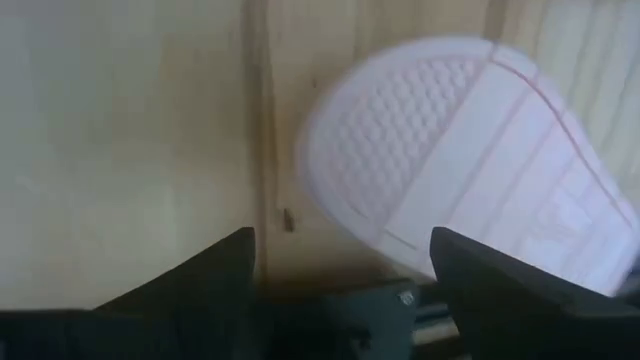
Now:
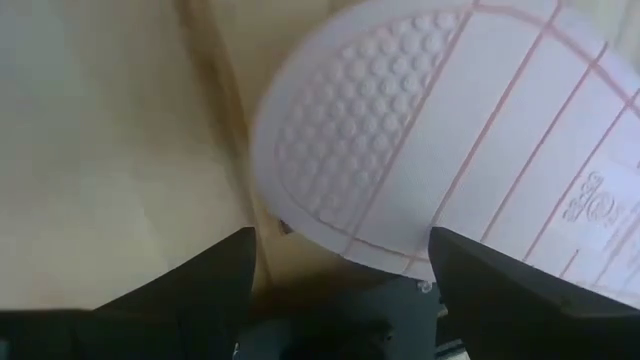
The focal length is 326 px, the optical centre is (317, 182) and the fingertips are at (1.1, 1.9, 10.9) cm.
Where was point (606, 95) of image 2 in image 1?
[565, 143]
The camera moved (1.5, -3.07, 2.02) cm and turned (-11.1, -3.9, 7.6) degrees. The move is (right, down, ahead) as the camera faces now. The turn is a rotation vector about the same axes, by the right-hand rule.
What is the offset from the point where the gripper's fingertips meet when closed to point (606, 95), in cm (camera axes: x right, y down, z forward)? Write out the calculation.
In image 1: (565, 143)
Lens distortion: small
With the camera's turn undone = (565, 143) rotated by (11.1, 3.9, -7.6) degrees = (605, 34)
Disparity in y = 34 − 95 = -61 px
Pixels from centre = 34 − 182 = -148 px
Depth = (focal length × move down − pixels from centre × move ahead) ÷ disparity = (326 × (-3.07) − (-148) × 2.02) ÷ (-61) = (-1000.82 − (-298.96)) ÷ (-61) = -701.86 ÷ (-61) = 11.5 cm
Right of the camera = (x − centre x) × depth ÷ focal length = (606 − 317) × 11.5 ÷ 326 = 10.2 cm
Down from the camera = (y − centre y) × depth ÷ focal length = (95 − 182) × 11.5 ÷ 326 = -3.1 cm
From the fingertips = (right, down, depth) − fingertips = (10.2, -3.1, 11.5) − (1.1, 1.9, 10.9) = (9.1, -5.0, 0.6) cm
Between the fingers? no
